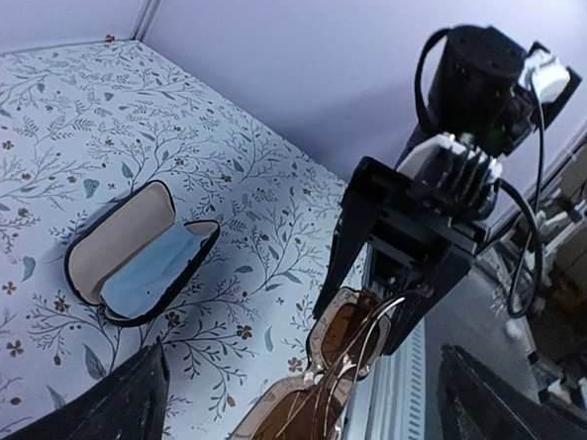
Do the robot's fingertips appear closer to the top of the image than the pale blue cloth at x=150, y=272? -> no
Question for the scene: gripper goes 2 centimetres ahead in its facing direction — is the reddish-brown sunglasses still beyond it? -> yes
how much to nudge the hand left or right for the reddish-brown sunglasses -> right 1.4 centimetres
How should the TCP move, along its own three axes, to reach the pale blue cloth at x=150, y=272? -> left 13.8 centimetres / down 9.6 centimetres / forward 16.4 centimetres
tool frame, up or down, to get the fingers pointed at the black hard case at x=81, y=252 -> down
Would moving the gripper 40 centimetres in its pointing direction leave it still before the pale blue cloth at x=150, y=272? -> no
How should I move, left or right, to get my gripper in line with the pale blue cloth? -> left
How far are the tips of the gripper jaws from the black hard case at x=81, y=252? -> 22.3 centimetres
